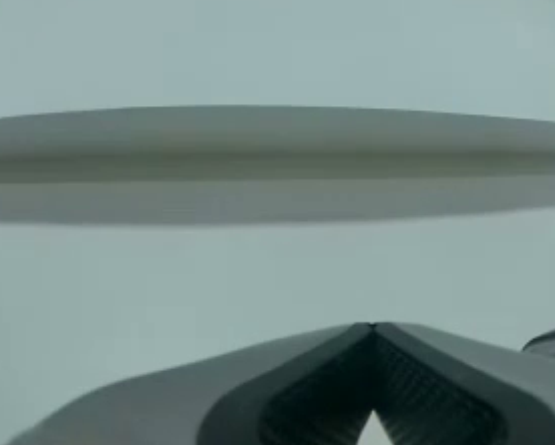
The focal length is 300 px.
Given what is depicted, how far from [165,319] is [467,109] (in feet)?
2.15

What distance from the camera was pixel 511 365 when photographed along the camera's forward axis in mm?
63

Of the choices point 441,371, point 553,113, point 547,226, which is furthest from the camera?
point 547,226

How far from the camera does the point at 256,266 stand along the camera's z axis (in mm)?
542

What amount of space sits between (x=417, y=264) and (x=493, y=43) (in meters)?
0.59

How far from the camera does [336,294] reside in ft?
1.71

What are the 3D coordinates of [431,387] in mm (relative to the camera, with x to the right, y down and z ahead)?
(40, 48, 75)

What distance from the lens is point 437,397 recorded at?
72mm

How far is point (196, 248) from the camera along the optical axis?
55.4 centimetres

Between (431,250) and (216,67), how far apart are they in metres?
0.53

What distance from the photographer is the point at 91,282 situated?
21.22 inches

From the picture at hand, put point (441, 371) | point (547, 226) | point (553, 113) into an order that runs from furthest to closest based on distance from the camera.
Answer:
point (547, 226) > point (553, 113) > point (441, 371)

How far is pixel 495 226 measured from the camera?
54.4cm

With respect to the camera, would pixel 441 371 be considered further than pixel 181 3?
No

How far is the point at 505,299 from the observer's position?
49.9 cm

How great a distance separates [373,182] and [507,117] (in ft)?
1.03

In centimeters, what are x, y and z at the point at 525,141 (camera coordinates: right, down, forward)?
(57.8, -17.4, 54.0)

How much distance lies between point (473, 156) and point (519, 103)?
16.6 centimetres

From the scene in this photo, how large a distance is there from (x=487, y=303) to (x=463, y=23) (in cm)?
68.5

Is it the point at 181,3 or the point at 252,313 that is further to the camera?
the point at 181,3

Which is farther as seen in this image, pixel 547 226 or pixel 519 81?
pixel 547 226

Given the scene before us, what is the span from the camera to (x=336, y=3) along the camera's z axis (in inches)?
22.65

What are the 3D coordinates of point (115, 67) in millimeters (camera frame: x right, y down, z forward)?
(-312, -267, 508)
